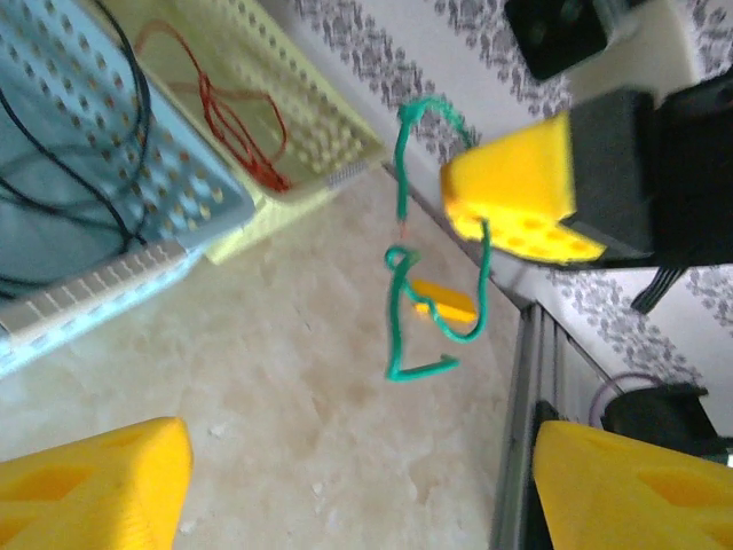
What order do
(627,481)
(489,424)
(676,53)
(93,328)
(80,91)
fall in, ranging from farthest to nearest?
(489,424)
(80,91)
(93,328)
(676,53)
(627,481)

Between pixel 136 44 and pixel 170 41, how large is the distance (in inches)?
1.71

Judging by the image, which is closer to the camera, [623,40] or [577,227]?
[577,227]

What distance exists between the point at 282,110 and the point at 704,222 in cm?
39.9

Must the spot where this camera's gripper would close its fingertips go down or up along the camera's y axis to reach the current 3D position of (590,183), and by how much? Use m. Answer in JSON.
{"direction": "up", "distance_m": 0.064}

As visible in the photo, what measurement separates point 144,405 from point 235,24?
38.1cm

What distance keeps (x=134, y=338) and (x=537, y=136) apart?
232 millimetres

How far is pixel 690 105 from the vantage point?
0.158 m

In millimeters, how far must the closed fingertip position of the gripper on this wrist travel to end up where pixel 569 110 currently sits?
117

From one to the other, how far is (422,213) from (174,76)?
0.335 m

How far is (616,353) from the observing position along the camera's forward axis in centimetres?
67.5

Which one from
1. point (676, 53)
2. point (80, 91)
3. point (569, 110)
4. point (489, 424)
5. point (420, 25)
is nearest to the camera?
point (569, 110)

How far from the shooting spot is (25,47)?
27.9cm

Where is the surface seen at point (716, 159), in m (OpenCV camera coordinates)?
(0.119, -0.040, 0.149)

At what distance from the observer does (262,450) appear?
0.269 metres

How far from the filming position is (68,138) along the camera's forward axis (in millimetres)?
292

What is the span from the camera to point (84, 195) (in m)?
0.284

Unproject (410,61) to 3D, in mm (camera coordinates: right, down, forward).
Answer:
(70, -294, 607)

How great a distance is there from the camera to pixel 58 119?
0.290m

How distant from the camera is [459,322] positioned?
50.3 cm

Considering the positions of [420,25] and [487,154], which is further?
[420,25]

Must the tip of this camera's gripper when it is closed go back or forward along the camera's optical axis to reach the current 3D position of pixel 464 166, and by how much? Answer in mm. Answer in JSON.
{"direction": "forward", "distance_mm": 52}

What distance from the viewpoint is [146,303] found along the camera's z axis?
0.899 ft

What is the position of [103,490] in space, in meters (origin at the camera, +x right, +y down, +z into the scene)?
(-0.037, 0.030, 0.064)

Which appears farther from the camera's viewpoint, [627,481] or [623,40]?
[623,40]

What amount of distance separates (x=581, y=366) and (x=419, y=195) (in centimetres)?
34.1

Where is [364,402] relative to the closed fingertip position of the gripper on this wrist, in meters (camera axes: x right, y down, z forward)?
(0.004, 0.060, 0.250)
